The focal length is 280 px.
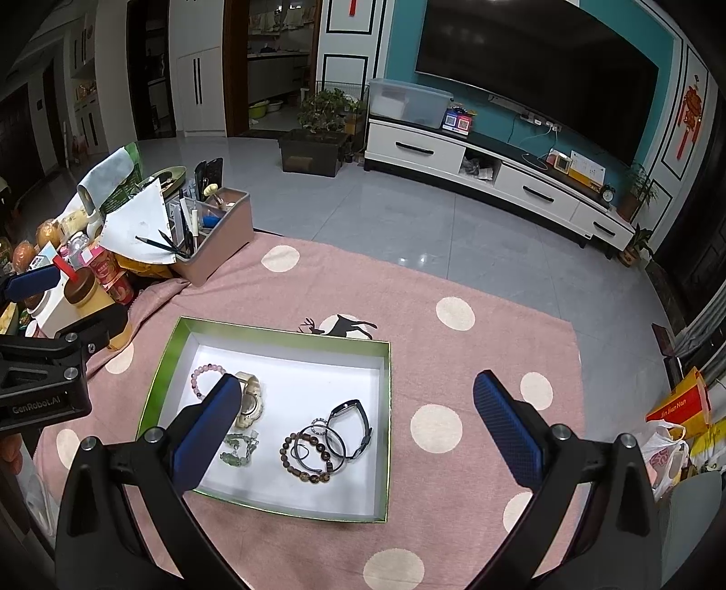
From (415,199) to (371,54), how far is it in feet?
3.523

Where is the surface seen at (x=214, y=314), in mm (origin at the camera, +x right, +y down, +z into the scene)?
(-232, 32, 406)

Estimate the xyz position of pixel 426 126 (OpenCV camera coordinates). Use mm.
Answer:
(399, -991, 1404)

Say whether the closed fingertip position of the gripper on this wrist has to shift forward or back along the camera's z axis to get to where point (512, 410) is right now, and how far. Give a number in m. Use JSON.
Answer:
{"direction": "back", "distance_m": 0.050}

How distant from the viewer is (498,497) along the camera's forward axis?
0.260 meters

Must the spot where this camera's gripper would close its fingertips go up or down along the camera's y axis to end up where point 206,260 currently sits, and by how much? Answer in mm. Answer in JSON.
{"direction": "up", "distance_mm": 96}

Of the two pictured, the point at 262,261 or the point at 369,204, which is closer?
the point at 262,261

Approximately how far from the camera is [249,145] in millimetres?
1975

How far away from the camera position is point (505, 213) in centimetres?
161.5

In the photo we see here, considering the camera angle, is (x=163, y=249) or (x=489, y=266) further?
(x=489, y=266)

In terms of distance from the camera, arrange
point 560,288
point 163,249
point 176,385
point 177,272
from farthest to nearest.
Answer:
point 560,288
point 177,272
point 163,249
point 176,385

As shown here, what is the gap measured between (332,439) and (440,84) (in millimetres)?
1965

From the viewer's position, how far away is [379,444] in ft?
0.945

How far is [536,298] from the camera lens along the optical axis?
1.148m

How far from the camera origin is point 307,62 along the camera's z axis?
8.906 feet

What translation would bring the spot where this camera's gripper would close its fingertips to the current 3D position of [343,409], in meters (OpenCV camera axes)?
(-0.020, 0.099, 0.181)

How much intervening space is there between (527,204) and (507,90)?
761 mm

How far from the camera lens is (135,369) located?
1.046 feet

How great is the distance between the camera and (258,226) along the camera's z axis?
1.266 meters

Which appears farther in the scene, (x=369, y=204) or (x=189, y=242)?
(x=369, y=204)

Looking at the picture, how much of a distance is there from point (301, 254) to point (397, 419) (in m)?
0.331

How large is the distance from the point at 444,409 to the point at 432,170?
5.137 feet

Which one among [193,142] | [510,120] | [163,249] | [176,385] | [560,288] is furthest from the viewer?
[193,142]

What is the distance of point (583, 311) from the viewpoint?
1137mm

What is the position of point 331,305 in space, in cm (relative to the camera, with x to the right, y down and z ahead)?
(-4.5, 1.7, 44.4)

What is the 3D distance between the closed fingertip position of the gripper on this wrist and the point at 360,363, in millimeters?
238

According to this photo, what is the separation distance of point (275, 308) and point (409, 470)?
0.308 metres
